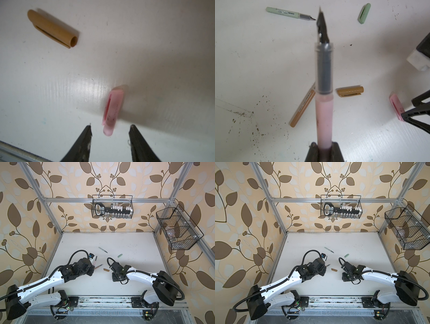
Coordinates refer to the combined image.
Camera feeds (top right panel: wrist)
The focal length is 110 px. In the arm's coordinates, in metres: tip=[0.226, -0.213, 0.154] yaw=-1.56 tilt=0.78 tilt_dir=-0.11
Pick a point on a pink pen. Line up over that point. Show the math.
Pink pen: pixel (323, 116)
Going straight down, the gripper lands at: (324, 148)
Offset right in the picture ≈ -0.004 m
Offset up in the picture ≈ 0.023 m
Picture right, in the arm's axes = (cos(yaw), sin(yaw)) = (cos(-1.56), sin(-1.56)) = (0.011, -1.000)
Picture up, in the arm's axes = (-sin(yaw), cos(yaw)) = (1.000, 0.011)
Move = offset right × picture right + offset up × picture up = -0.004 × (0.011, -1.000) + 0.023 × (1.000, 0.011) = (0.023, 0.004) m
Target = tip + move = (0.226, -0.213) + (0.023, 0.004) = (0.249, -0.209) m
Distance to move = √(0.023² + 0.004²) = 0.023 m
Already lined up (within 0.02 m)? 0.023 ≥ 0.02, so no
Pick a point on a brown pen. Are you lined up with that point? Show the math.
Brown pen: pixel (303, 109)
Going straight down, the gripper lands at: (324, 148)
Offset right in the picture ≈ -0.028 m
Offset up in the picture ≈ 0.042 m
Picture right, in the arm's axes = (cos(yaw), sin(yaw)) = (cos(-1.56), sin(-1.56)) = (0.011, -1.000)
Picture up, in the arm's axes = (-sin(yaw), cos(yaw)) = (1.000, 0.011)
Move = offset right × picture right + offset up × picture up = -0.028 × (0.011, -1.000) + 0.042 × (1.000, 0.011) = (0.042, 0.028) m
Target = tip + move = (0.226, -0.213) + (0.042, 0.028) = (0.268, -0.185) m
Distance to move = √(0.042² + 0.028²) = 0.050 m
Lined up (within 0.02 m)? 0.050 ≥ 0.02, so no
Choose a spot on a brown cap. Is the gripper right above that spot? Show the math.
Brown cap: pixel (350, 91)
Going straight down, the gripper lands at: (324, 148)
Offset right in the picture ≈ 0.071 m
Offset up in the picture ≈ 0.076 m
Picture right, in the arm's axes = (cos(yaw), sin(yaw)) = (cos(-1.56), sin(-1.56)) = (0.011, -1.000)
Picture up, in the arm's axes = (-sin(yaw), cos(yaw)) = (1.000, 0.011)
Move = offset right × picture right + offset up × picture up = 0.071 × (0.011, -1.000) + 0.076 × (1.000, 0.011) = (0.077, -0.070) m
Target = tip + move = (0.226, -0.213) + (0.077, -0.070) = (0.303, -0.283) m
Distance to move = √(0.077² + (-0.070)²) = 0.104 m
Lined up (within 0.02 m)? 0.104 ≥ 0.02, so no
